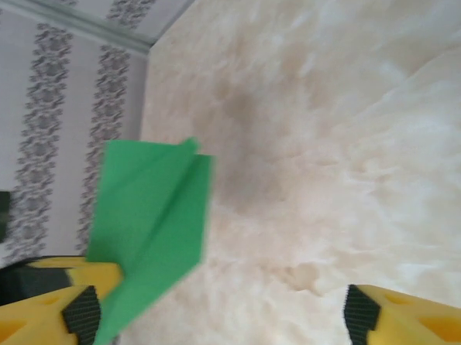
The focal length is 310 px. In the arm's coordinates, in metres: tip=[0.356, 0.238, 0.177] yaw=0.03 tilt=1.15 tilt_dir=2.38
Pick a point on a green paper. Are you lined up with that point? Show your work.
Green paper: at (153, 196)
Going straight down, the gripper lands at: (453, 281)
Offset right in the image ≈ -0.155 m
Offset up in the image ≈ 0.066 m
Image right, in the arm's axes = (cos(yaw), sin(yaw)) = (cos(0.03), sin(0.03)) = (1.000, 0.030)
Image up, in the arm's axes = (-sin(yaw), cos(yaw)) = (-0.030, 1.000)
Move = offset right × image right + offset up × image up = -0.155 × (1.000, 0.030) + 0.066 × (-0.030, 1.000) = (-0.157, 0.061) m
New position = tip + move = (0.356, 0.238) + (-0.157, 0.061) = (0.199, 0.299) m
Distance to move = √((-0.157)² + 0.061²) = 0.168 m
Lined up (within 0.02 m)? 0.168 ≥ 0.02, so no
